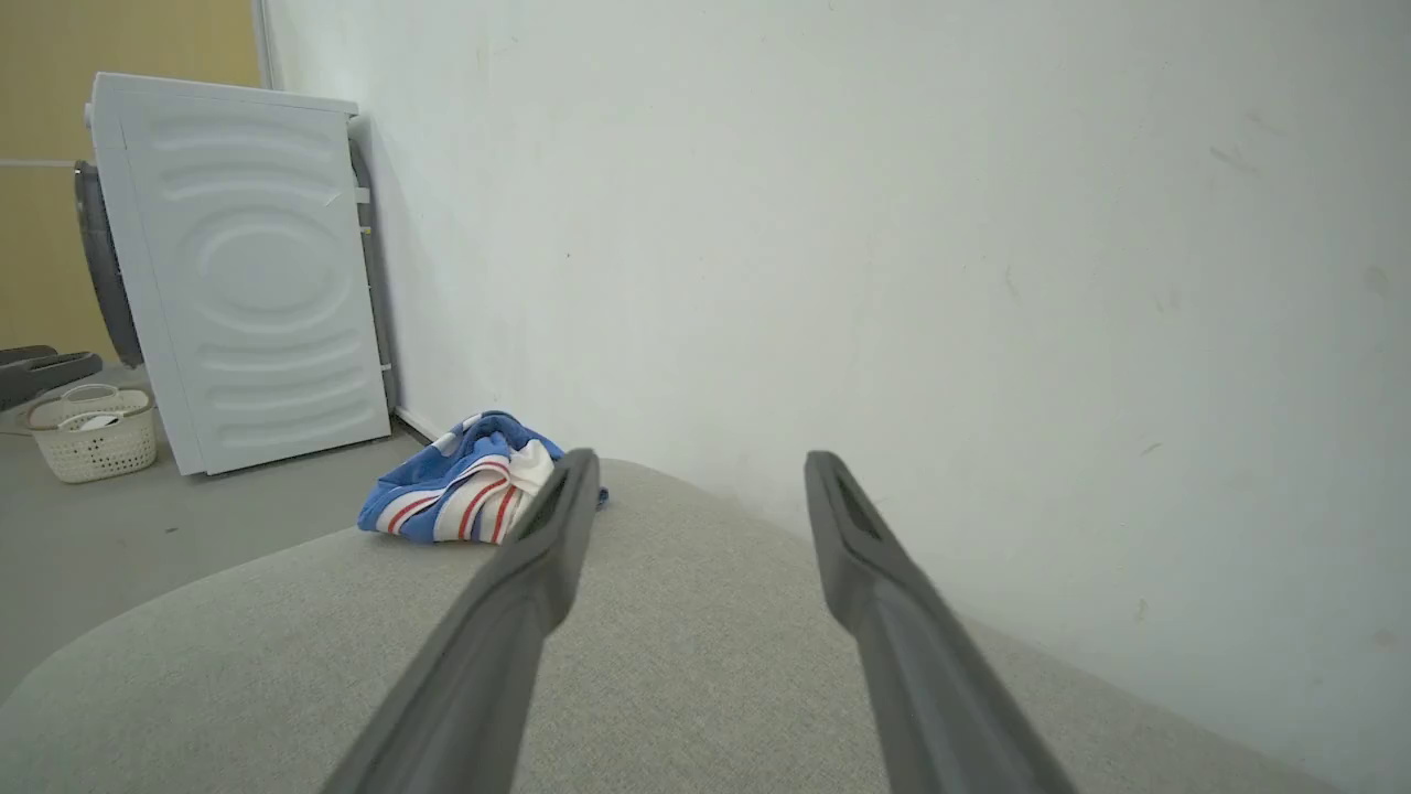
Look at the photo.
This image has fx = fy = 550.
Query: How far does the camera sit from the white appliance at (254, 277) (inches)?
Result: 51 in
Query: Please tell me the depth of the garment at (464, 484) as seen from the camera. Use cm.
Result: 43 cm
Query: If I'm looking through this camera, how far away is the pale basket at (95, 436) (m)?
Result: 1.34 m
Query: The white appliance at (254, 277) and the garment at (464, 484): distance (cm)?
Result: 129 cm
